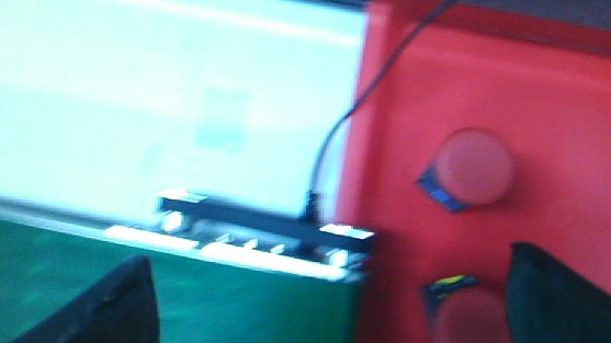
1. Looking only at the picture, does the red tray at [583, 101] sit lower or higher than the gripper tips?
higher
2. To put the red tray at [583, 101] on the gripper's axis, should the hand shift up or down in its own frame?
down
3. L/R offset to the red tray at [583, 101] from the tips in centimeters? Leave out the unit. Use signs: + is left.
-15.3
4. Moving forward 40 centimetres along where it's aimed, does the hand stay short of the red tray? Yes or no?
no
